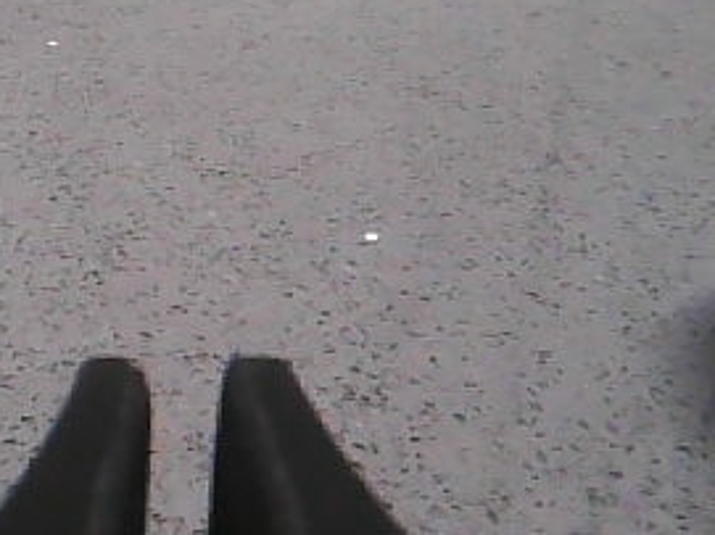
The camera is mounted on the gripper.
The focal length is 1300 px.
**Question:** Please estimate how far the point at (713, 251) lies from the point at (207, 93). (Unit: m) A rough figure will do.
**Answer:** 0.16 meters

**Question:** For the log: distance between the point at (594, 54) and the point at (576, 69) (m)? A rough figure will do.
**Answer:** Around 0.02 meters.

**Question:** What's the depth of the point at (713, 251) in this frame (m)? A rough figure will do.
**Answer:** 0.35 meters.

**Question:** Guess how far the point at (576, 69) is from the lens. (Unit: m) A rough figure will do.
**Answer:** Roughly 0.46 meters.

**Question:** Using depth, how far is the point at (555, 183) from the point at (510, 378) (m)? A rough figure will do.
**Answer:** About 0.10 meters.

**Question:** Estimate how far from the lens the point at (555, 183) is. (Unit: m) A rough figure will do.
**Answer:** About 0.38 meters.

